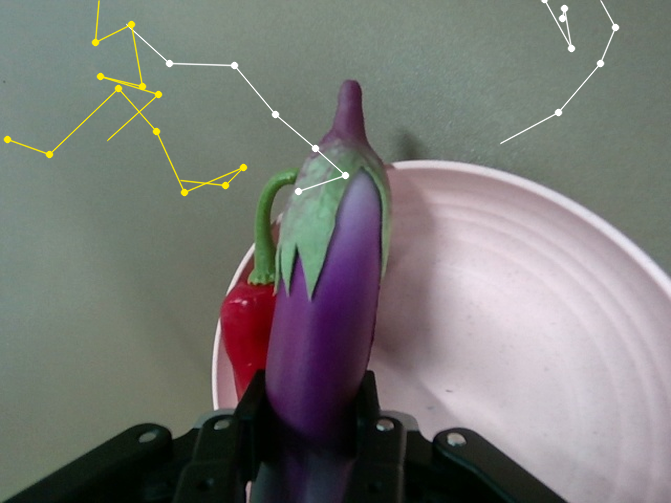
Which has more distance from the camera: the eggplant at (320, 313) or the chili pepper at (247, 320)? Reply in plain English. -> The chili pepper is the more distant one.
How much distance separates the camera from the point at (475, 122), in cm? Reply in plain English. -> Its depth is about 16.5 centimetres.
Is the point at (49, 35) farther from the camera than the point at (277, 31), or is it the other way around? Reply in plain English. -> I think the point at (49, 35).
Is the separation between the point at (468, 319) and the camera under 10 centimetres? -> No.
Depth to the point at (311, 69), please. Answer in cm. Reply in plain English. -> The camera is 20.2 centimetres from the point at (311, 69).
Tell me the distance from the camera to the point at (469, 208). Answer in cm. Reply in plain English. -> Close to 15.5 centimetres.
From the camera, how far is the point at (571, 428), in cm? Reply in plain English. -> Close to 14.7 centimetres.
